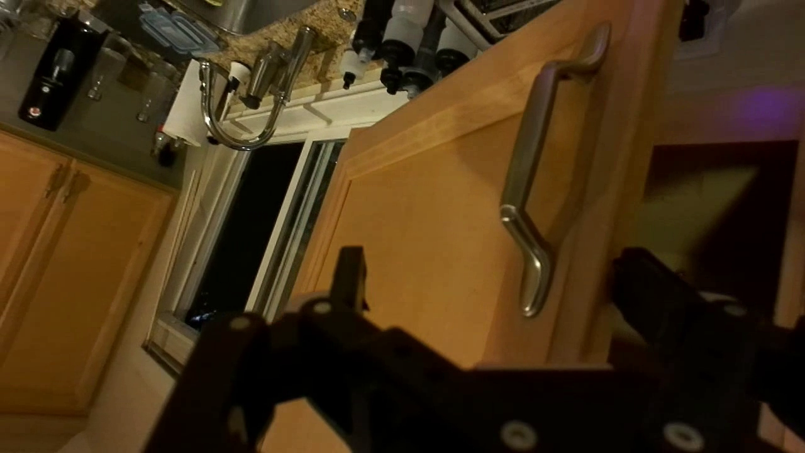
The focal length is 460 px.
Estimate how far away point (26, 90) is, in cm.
170.6
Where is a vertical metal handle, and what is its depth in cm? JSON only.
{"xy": [57, 172], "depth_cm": 161.6}
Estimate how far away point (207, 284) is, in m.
1.691
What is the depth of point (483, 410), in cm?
7.3
